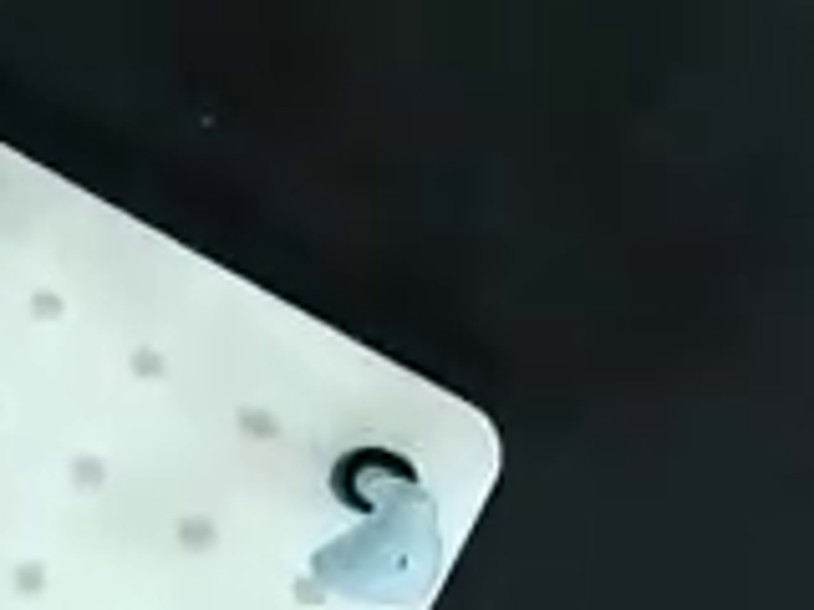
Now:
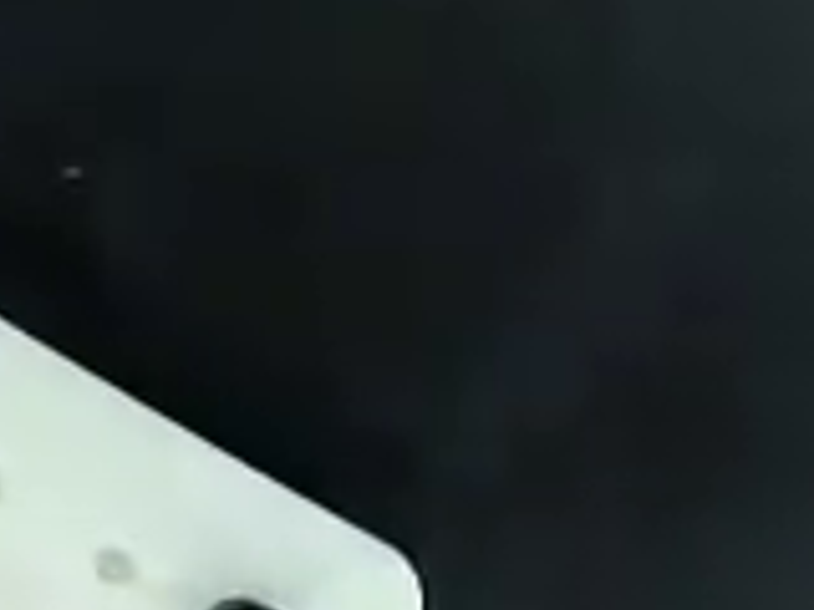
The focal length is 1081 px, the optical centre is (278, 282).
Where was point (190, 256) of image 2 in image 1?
[310, 184]
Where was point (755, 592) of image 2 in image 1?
[769, 452]
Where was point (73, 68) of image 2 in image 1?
[208, 37]
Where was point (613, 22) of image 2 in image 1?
out of view
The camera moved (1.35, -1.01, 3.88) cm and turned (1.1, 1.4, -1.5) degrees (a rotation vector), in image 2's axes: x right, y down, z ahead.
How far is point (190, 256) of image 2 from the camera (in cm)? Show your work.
In image 1: (310, 184)
Lens distortion: small
Corrected for the turn = (310, 184) rotated by (-1.1, -1.4, 1.5) degrees = (286, 205)
Shift in x = 286 - 190 = 96 px
Pixels from centre = 286 - 278 = 8 px
Depth = (focal length * move right - pixels from centre * move ahead) / shift = (1081 * 1.35 - 8 * 3.88) / 96 = (1459.35 - 31.04) / 96 = 1428.31 / 96 = 14.9 cm
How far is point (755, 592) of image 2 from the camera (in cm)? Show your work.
In image 1: (769, 452)
Lens distortion: too large to triangulate
Depth by eye ~ 15.3 cm
